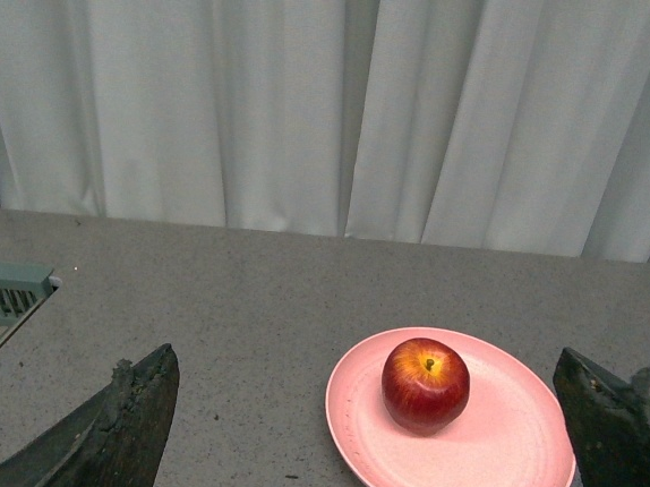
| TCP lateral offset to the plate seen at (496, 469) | Right by 5.7 in |
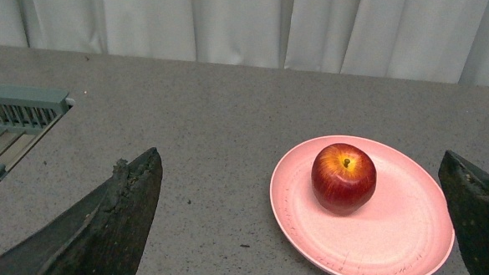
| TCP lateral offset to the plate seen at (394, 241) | Right by 5.6 in |
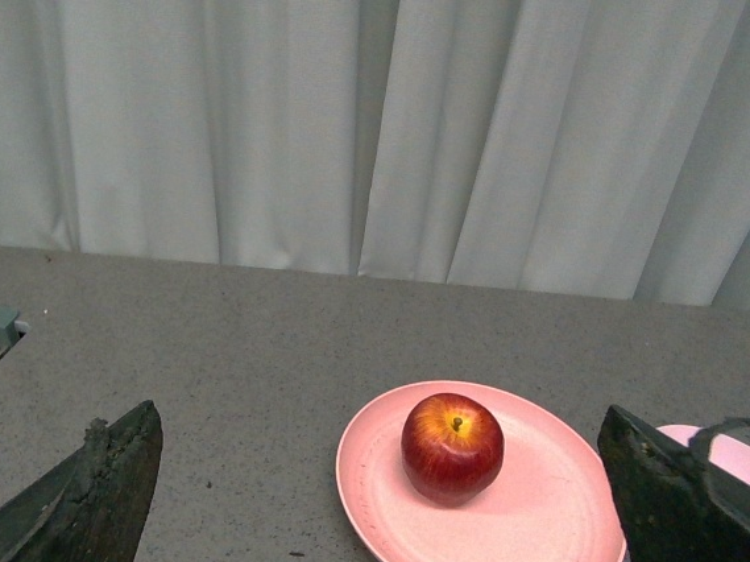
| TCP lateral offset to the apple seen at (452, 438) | Right by 3.3 in |
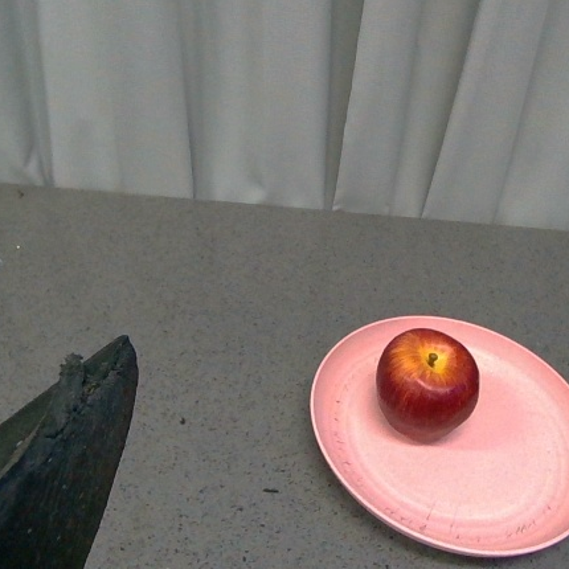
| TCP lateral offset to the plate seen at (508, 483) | Right by 5.7 in |
